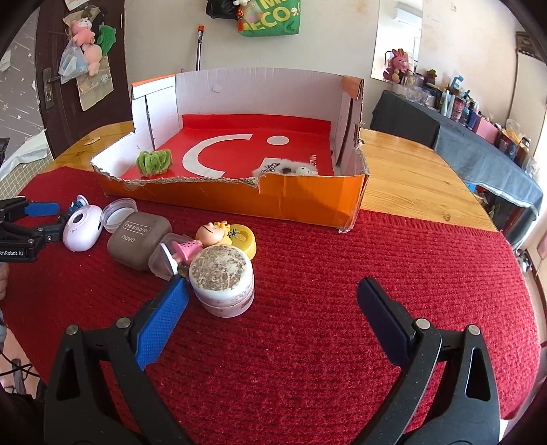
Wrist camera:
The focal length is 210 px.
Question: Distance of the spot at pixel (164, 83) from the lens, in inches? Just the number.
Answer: 9.9

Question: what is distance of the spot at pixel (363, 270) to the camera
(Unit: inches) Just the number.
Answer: 5.6

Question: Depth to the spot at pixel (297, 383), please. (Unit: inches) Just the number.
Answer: 3.4

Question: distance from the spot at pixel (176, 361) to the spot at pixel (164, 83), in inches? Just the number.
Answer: 13.9

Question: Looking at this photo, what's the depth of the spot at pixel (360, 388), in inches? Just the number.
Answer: 3.2

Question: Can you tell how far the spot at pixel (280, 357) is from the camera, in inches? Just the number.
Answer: 3.9

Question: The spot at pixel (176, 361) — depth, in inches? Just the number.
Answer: 3.6

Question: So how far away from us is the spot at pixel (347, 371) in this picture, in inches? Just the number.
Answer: 3.5

